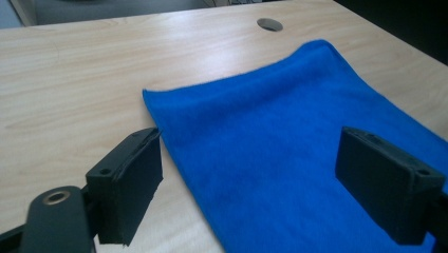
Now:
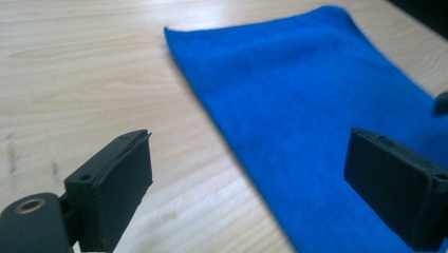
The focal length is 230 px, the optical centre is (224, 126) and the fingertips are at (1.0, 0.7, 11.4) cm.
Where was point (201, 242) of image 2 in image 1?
out of view
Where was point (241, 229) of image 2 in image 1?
out of view
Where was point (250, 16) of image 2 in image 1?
[235, 69]
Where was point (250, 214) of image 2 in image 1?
out of view
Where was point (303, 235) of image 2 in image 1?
out of view
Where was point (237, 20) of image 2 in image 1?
[220, 75]
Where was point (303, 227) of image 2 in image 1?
out of view
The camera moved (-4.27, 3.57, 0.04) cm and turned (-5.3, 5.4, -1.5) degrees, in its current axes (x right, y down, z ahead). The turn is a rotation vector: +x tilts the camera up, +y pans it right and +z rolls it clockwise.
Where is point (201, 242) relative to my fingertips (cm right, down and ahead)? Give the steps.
Same point in image 1: out of view, so can't triangulate
Depth ≈ 14.3 cm
Right of the camera = (x - centre x) × depth / focal length = (201 - 224) × 14.3 / 230 = -1.4 cm
Down from the camera = (y - centre y) × depth / focal length = (242 - 126) × 14.3 / 230 = 7.2 cm
From the fingertips = (right, down, depth) - fingertips = (-1.4, 7.2, 14.3) - (1.0, 0.7, 11.4) = (-2.4, 6.5, 2.9) cm
Would closing now pinch that exact spot? no
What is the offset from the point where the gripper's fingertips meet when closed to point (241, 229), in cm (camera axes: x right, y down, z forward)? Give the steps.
Same point in image 1: out of view, so can't triangulate
Depth ≈ 15.4 cm
Right of the camera = (x - centre x) × depth / focal length = (241 - 224) × 15.4 / 230 = 1.1 cm
Down from the camera = (y - centre y) × depth / focal length = (229 - 126) × 15.4 / 230 = 6.9 cm
From the fingertips = (right, down, depth) - fingertips = (1.1, 6.9, 15.4) - (1.0, 0.7, 11.4) = (0.1, 6.2, 4.0) cm
Would closing now pinch that exact spot? no
